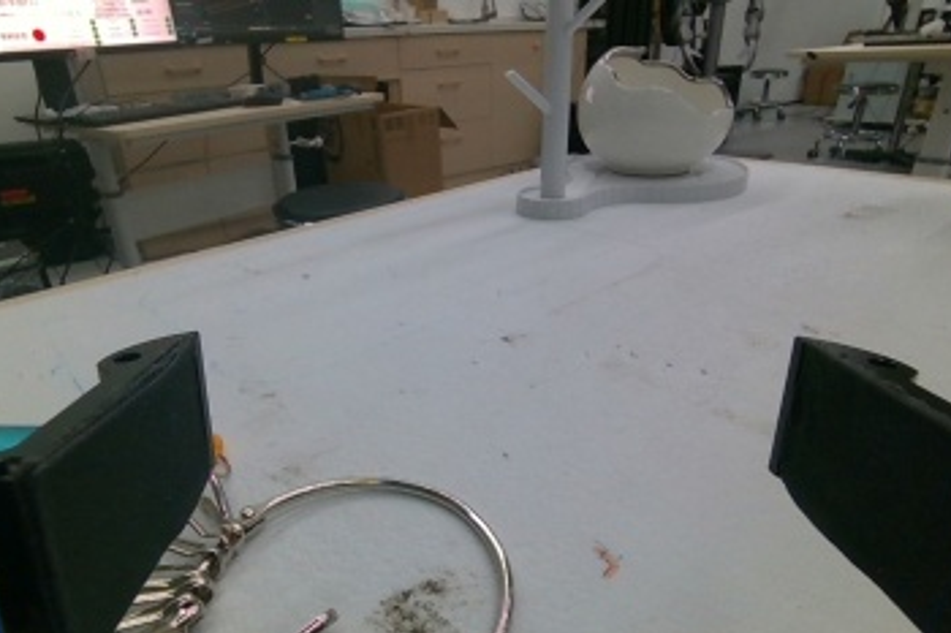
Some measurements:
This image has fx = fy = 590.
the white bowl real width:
125 millimetres
